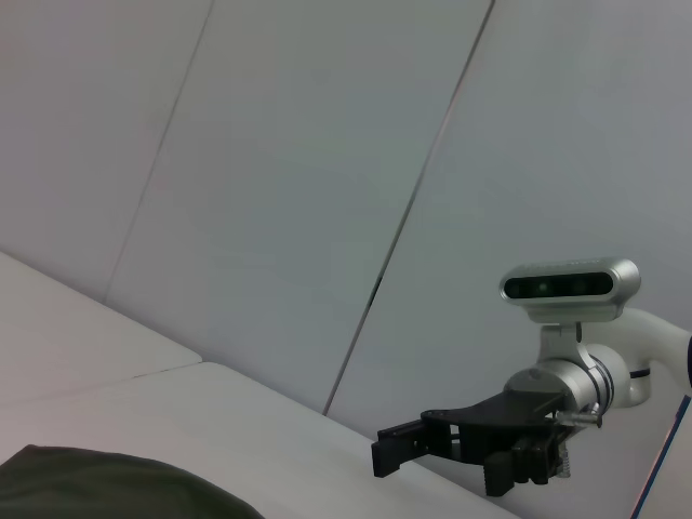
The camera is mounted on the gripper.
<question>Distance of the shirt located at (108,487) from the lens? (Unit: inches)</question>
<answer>20 in</answer>
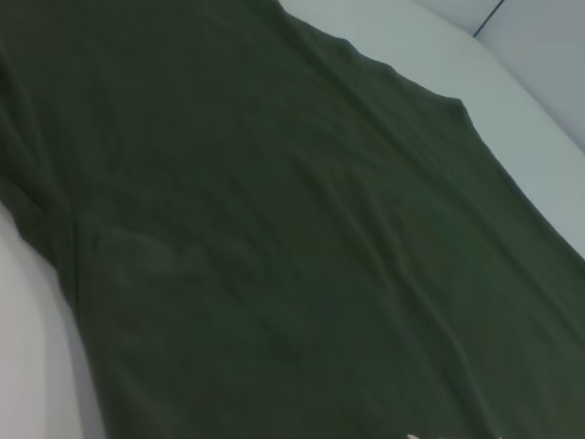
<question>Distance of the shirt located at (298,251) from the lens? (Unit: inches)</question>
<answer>16 in</answer>
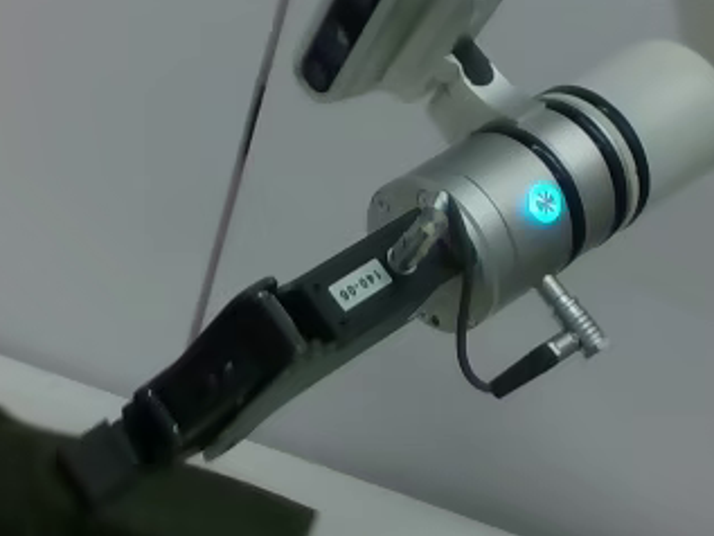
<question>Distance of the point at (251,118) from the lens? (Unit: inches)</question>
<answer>31 in</answer>
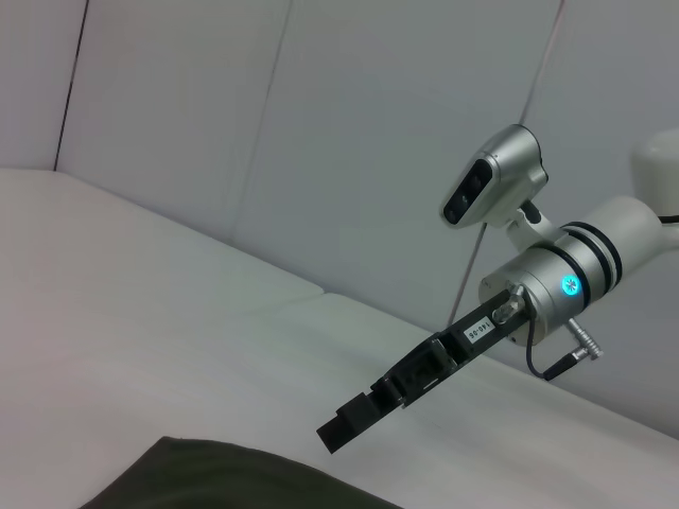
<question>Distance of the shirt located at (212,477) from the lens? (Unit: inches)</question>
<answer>17 in</answer>
